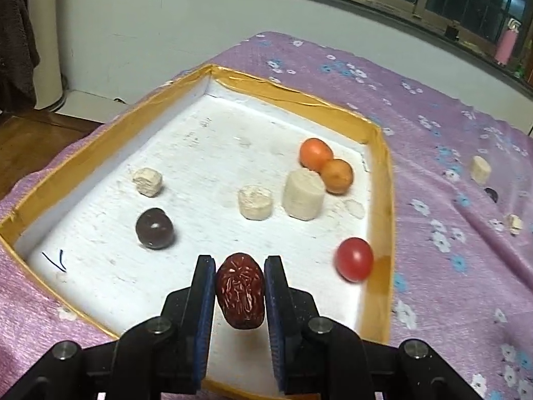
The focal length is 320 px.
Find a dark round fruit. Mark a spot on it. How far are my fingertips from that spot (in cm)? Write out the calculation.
Where the fingertips would meet: pixel (238, 265), depth ~ 13.1 cm
Dark round fruit: pixel (155, 228), depth ~ 19.2 cm
Ahead = object depth - fingertip depth = 19.2 - 13.1 = 6.1 cm
Right of the fingertips ~ -5.2 cm
Down from the fingertips ~ -0.6 cm
Total distance = sqrt(ahead**2 + right**2 + down**2) = sqrt(6.1**2 + (-5.2)**2 + (-0.6)**2) = 8.0 cm
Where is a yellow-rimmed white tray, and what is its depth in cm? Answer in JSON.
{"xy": [221, 131], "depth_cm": 31.8}
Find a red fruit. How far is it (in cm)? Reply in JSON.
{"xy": [354, 256], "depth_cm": 19.9}
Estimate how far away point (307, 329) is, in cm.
7.7
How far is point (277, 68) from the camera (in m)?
0.510
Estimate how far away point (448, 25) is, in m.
0.964
